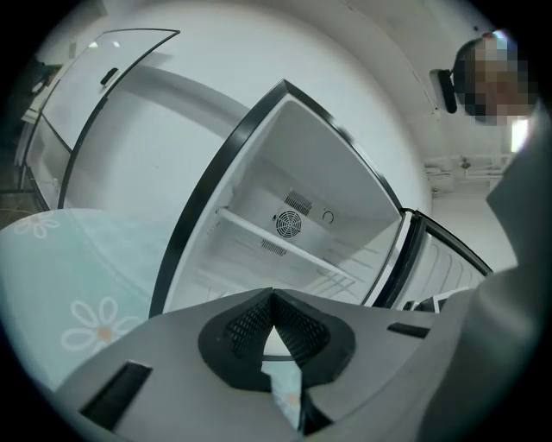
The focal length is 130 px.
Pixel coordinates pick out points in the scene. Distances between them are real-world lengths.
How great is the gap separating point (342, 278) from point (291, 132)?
1.247 ft

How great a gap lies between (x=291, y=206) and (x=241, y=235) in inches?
6.55

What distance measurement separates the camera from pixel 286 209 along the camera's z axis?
383 mm

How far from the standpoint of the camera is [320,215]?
0.419 metres

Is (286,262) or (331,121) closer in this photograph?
(331,121)

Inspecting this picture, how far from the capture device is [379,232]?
29.5 cm

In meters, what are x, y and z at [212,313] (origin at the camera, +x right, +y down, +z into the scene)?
(-0.036, 0.053, 0.061)

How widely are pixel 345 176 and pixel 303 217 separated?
18.7 centimetres

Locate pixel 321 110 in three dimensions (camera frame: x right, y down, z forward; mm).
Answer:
(68, -167, 154)

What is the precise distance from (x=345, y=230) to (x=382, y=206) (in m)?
0.165

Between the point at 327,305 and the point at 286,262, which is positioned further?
the point at 286,262

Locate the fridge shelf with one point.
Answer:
[285, 246]

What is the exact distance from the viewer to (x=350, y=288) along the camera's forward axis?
0.292 m

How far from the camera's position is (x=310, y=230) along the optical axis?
415mm

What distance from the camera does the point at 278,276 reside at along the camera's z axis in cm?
40.1

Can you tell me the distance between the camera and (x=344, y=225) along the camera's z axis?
16.47 inches

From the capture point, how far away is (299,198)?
0.392 meters

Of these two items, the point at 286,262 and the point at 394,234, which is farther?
the point at 286,262
